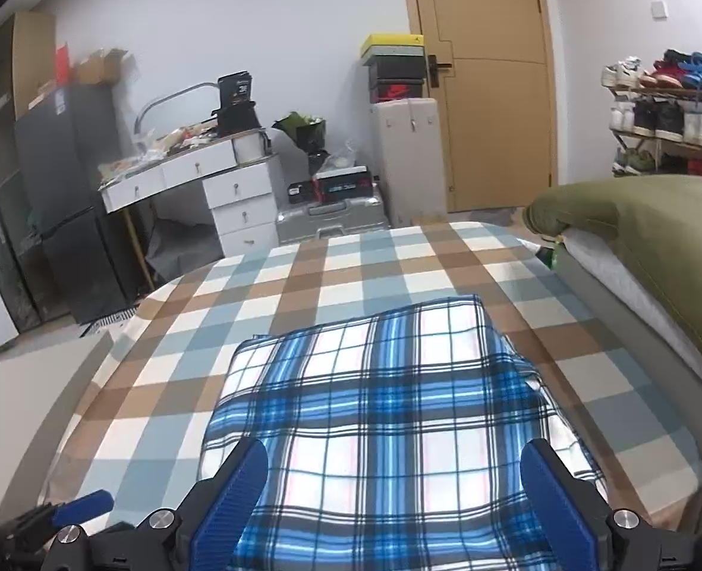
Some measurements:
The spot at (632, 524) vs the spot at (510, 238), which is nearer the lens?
the spot at (632, 524)
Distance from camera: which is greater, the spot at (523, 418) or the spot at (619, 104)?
the spot at (619, 104)
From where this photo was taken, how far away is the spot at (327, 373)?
25.8 centimeters
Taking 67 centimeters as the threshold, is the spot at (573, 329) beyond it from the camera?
no
